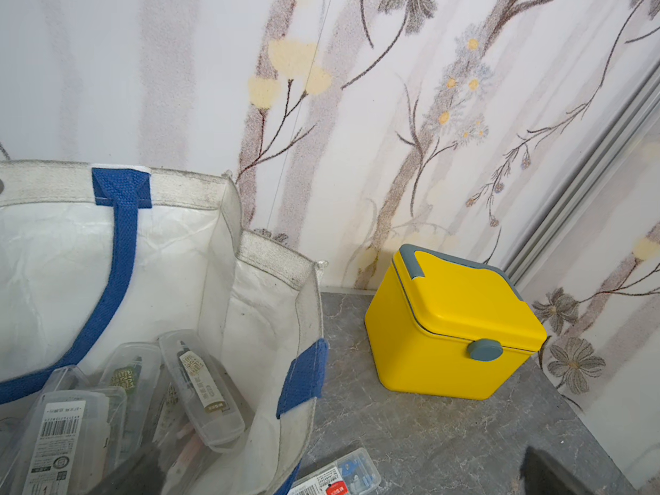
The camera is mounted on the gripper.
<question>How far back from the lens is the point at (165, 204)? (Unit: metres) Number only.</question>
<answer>0.305</answer>
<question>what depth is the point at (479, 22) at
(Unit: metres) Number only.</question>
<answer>0.491</answer>
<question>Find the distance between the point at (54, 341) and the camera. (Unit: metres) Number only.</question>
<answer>0.316</answer>
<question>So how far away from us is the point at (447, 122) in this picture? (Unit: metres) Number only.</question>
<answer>0.563</answer>
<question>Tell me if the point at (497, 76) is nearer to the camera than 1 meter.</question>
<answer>yes</answer>
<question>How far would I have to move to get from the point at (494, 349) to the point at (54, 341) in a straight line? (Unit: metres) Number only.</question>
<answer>0.473</answer>
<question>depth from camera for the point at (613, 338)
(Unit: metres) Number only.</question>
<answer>0.639</answer>
